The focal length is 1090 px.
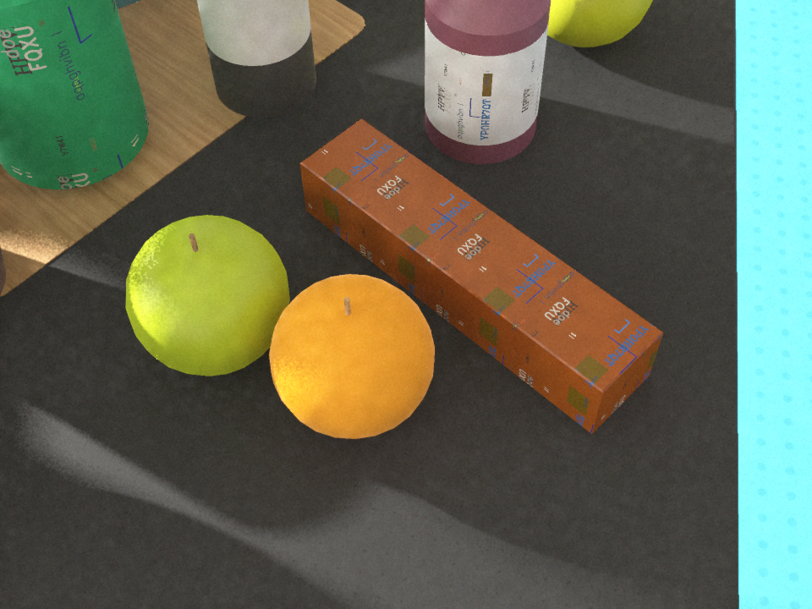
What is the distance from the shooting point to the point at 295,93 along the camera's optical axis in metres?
0.62

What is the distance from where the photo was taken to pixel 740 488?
1.30m

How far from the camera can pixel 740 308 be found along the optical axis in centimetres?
145.0

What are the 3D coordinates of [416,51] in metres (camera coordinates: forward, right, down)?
(0.663, 0.006, -0.155)

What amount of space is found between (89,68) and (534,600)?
33.3cm

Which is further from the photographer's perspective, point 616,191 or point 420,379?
point 616,191

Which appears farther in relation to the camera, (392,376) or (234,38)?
(234,38)

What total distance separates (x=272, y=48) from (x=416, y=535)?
10.87 inches

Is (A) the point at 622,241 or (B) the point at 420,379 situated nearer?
(B) the point at 420,379

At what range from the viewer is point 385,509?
19.26 inches

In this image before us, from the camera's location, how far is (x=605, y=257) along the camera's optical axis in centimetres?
57.0

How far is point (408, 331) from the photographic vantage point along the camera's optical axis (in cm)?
47.2

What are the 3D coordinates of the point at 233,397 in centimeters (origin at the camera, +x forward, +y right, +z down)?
(52.4, -8.3, 4.5)

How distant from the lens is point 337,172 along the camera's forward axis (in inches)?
21.80

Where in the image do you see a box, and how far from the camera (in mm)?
(481, 274), 515 mm

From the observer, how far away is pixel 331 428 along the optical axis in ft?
1.56

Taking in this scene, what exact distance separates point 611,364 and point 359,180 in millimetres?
160

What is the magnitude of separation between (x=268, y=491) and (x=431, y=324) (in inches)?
4.67
